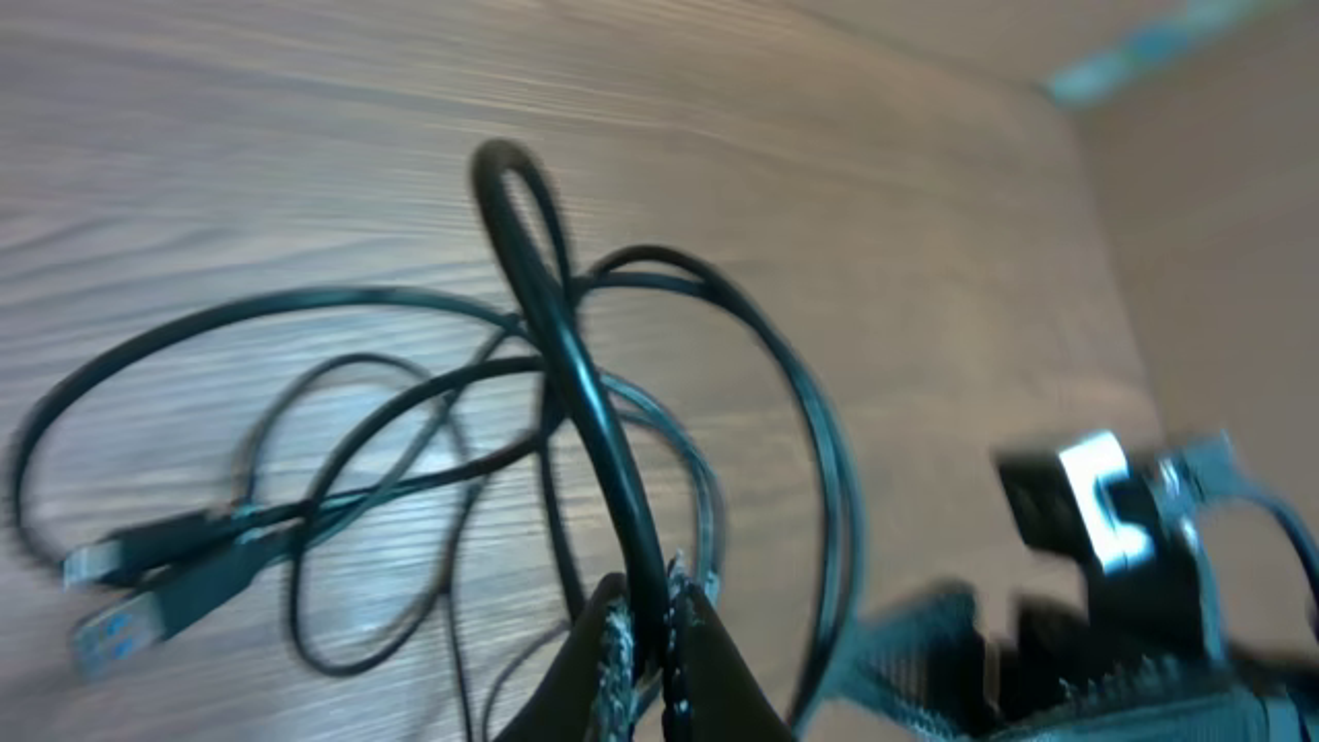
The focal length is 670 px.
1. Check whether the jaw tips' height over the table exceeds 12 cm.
yes
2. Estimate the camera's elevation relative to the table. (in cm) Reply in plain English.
The lens's height over the table is 36.7 cm.
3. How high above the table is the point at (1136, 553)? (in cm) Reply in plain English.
Relative to the table, the height of the point at (1136, 553) is 24.9 cm.
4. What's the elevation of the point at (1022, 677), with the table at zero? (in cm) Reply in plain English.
The point at (1022, 677) is 19.5 cm above the table.
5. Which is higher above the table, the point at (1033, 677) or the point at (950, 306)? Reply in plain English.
The one that's higher is the point at (1033, 677).
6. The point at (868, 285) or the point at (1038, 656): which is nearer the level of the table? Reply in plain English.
Of the point at (868, 285) and the point at (1038, 656), the point at (868, 285) is lower.
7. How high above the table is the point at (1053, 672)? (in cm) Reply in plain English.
The point at (1053, 672) is 21.0 cm above the table.
